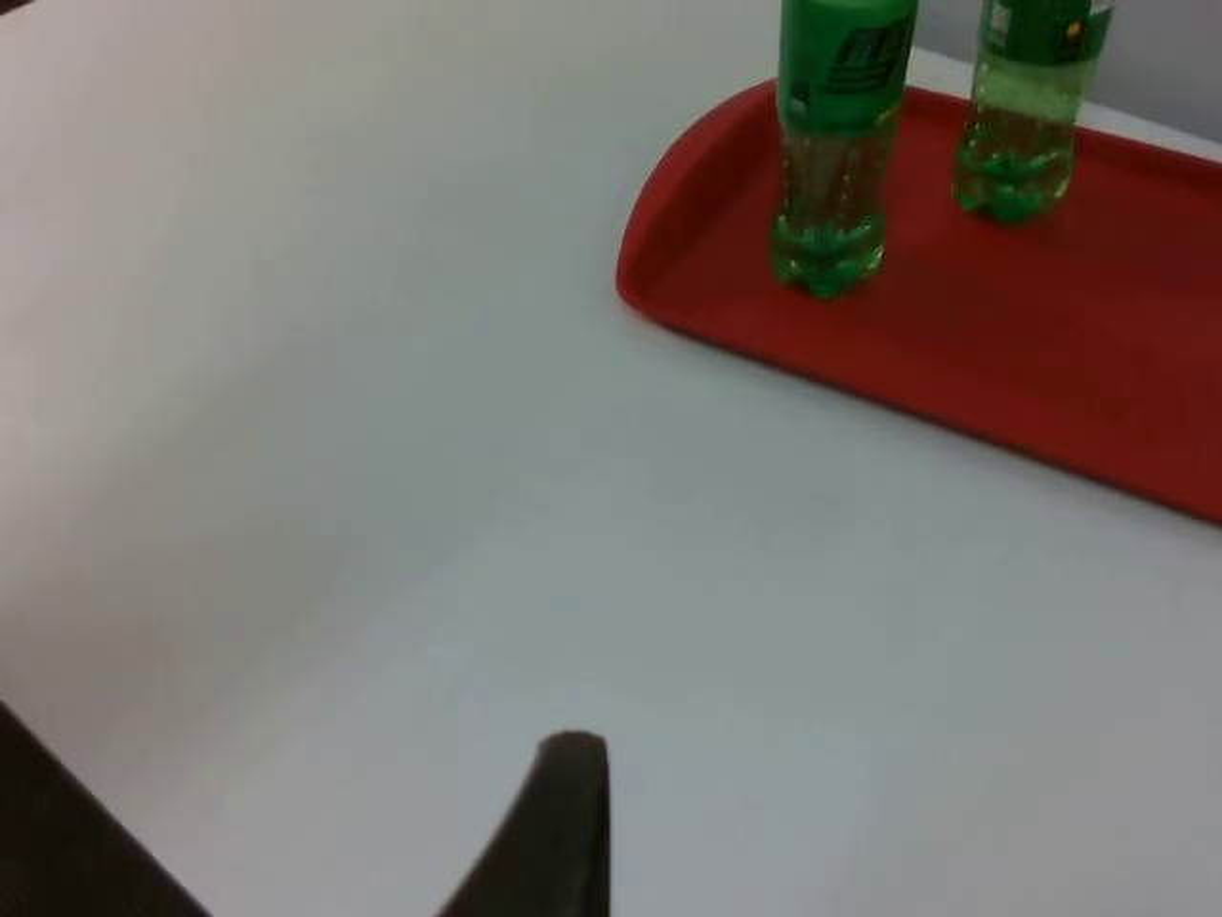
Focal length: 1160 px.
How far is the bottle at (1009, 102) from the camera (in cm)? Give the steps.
Real size ≈ 5.3 cm
Opposite edges: (972, 96), (1077, 115)
Apparent size = √((1077 − 972)² + (115 − 96)²) = 107 px
Distance from the camera = focal length × real size / apparent size = 1160 × 5.3 / 107 = 57.5 cm
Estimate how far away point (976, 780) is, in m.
0.42
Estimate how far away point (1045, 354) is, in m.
0.57
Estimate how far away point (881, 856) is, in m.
0.41
